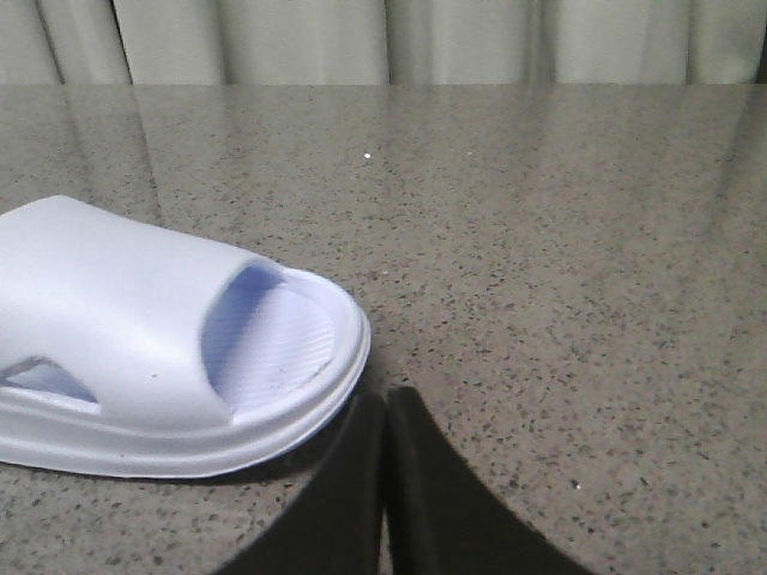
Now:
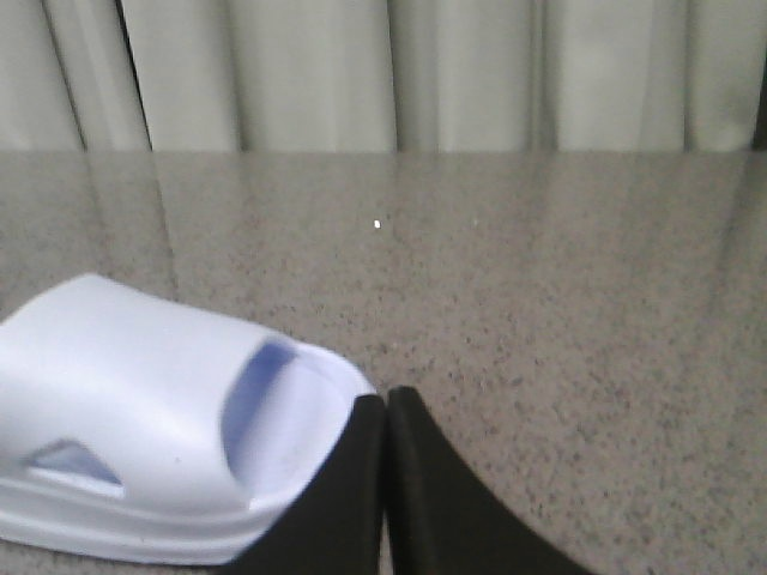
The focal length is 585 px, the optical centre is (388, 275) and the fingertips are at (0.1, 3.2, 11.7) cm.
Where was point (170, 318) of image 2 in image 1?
[146, 238]
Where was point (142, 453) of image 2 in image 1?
[117, 370]
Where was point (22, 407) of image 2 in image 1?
out of view
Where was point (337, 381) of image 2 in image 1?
[326, 305]
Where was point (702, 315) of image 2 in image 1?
[701, 241]
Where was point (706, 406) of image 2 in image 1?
[703, 327]
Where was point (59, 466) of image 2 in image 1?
[30, 383]
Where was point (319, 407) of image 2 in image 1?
[307, 329]
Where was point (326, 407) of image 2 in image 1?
[314, 329]
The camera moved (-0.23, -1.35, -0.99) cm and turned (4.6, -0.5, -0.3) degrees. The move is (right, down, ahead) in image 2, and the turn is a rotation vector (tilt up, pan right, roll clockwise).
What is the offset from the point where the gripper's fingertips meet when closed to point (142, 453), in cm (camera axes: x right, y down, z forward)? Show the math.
In image 1: (117, 370)
Lens distortion: small
Without the rotation = (117, 370) rotated by (-4.6, 0.5, 0.3) degrees = (118, 417)
Disparity in y = 417 - 453 = -36 px
Pixels from centre = 417 - 275 = 142 px
Depth = (focal length · move down - pixels from centre · move ahead) / disparity = (585 · (-1.35) - 142 · (-0.99)) / (-36) = (-789.75 - (-140.58)) / (-36) = -649.17 / (-36) = 18.0 cm
Right of the camera = (x - centre x) · depth / focal length = (142 - 388) · 18.0 / 585 = -7.6 cm
Down from the camera = (y - centre y) · depth / focal length = (453 - 275) · 18.0 / 585 = 5.5 cm
From the fingertips = (right, down, depth) - fingertips = (-7.6, 5.5, 18.0) - (0.1, 3.2, 11.7) = (-7.7, 2.3, 6.3) cm
Would closing now pinch that exact spot? no
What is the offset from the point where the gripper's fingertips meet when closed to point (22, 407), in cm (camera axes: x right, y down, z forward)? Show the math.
In image 1: out of view, so can't triangulate
Estimated depth ≈ 17.6 cm
Right of the camera = (x - centre x) · depth / focal length = (22 - 388) · 17.6 / 585 = -11.0 cm
Down from the camera = (y - centre y) · depth / focal length = (407 - 275) · 17.6 / 585 = 4.0 cm
From the fingertips = (right, down, depth) - fingertips = (-11.0, 4.0, 17.6) - (0.1, 3.2, 11.7) = (-11.1, 0.8, 5.9) cm
Would closing now pinch that exact spot? no
